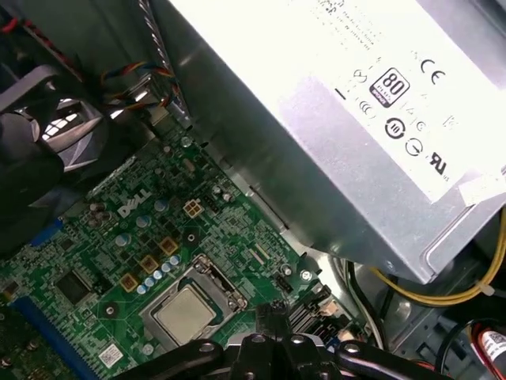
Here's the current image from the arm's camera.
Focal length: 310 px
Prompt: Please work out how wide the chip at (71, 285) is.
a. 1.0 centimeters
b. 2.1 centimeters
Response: b

